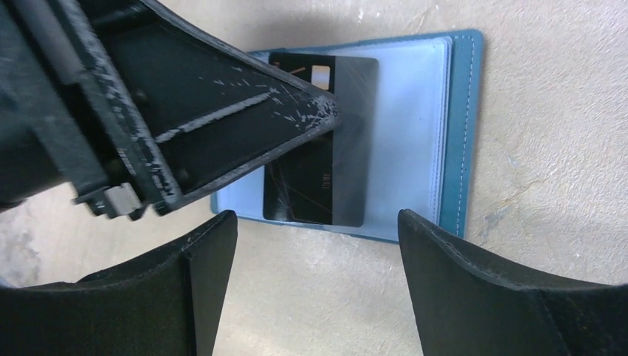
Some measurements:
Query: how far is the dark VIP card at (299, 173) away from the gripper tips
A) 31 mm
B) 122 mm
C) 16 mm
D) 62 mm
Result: A
